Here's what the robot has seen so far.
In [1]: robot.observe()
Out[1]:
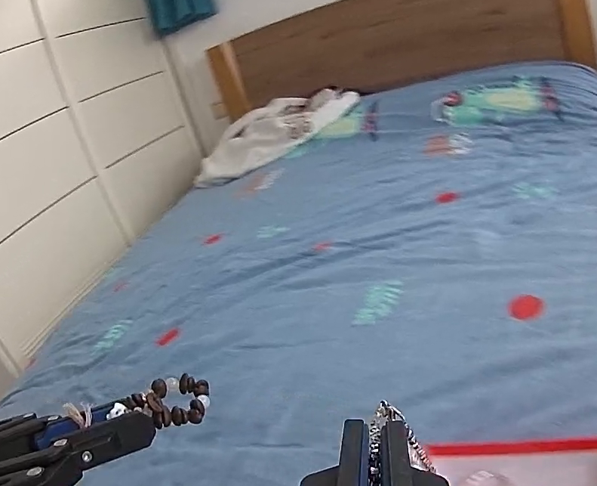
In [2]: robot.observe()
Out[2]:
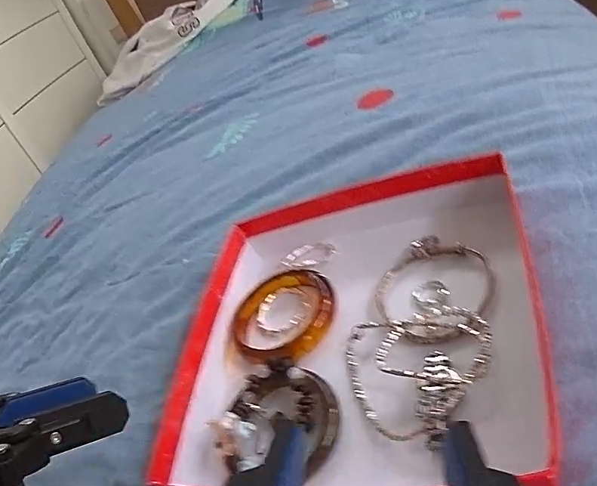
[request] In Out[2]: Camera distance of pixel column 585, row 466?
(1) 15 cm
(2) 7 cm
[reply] (1) 15 cm
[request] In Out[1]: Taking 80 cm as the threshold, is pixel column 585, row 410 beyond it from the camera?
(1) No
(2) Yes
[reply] (1) No
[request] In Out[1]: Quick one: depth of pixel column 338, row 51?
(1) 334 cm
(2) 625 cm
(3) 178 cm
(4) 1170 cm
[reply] (3) 178 cm
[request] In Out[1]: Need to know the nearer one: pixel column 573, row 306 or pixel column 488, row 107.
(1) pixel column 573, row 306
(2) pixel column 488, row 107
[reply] (1) pixel column 573, row 306
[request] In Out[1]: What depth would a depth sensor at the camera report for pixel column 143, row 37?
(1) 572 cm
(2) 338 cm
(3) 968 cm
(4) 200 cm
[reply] (4) 200 cm
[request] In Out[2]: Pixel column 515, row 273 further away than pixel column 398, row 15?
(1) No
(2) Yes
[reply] (1) No
